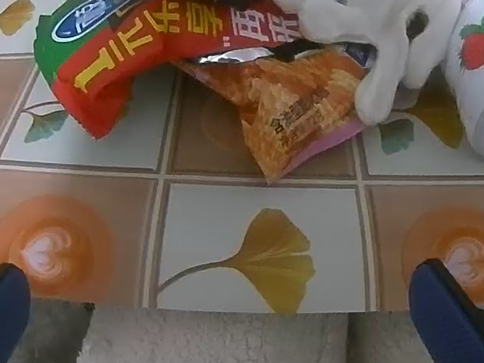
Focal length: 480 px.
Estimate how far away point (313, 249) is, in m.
0.212
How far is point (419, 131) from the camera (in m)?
0.257
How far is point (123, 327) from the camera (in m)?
0.215
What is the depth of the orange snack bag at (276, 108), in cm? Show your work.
True size ≈ 5.9 cm
Opposite edges: (270, 56), (284, 175)
Size in pixels = sqrt((284 - 270)^2 + (175 - 56)^2) = 120 px
Distance = focal length * true size / size in pixels = 480 * 5.9 / 120 = 23.6 cm
